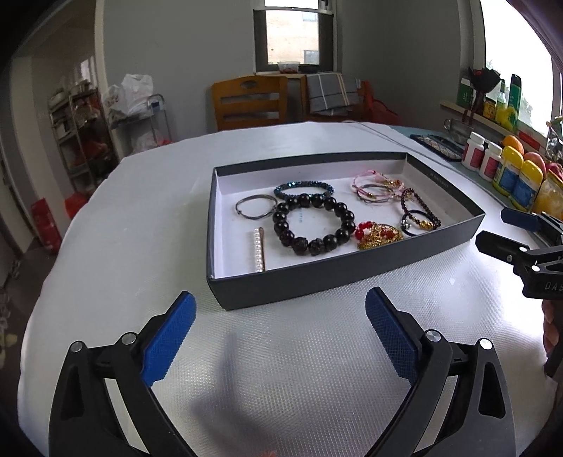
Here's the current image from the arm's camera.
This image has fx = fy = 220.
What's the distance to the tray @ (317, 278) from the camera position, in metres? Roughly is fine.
Looking through the camera, the tray @ (317, 278) is about 0.15 metres away.
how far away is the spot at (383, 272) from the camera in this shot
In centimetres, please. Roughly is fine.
Measured from the camera, the spot at (383, 272) is 17 centimetres away.
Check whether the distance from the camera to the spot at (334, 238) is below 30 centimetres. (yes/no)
yes
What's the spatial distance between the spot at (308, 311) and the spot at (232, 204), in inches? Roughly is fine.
The spot at (308, 311) and the spot at (232, 204) sit about 6 inches from each other.
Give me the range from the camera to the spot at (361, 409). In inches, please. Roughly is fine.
Seen from the camera, the spot at (361, 409) lies at a depth of 4 inches.
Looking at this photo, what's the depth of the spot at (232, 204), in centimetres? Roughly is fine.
The estimated depth of the spot at (232, 204) from the camera is 26 centimetres.
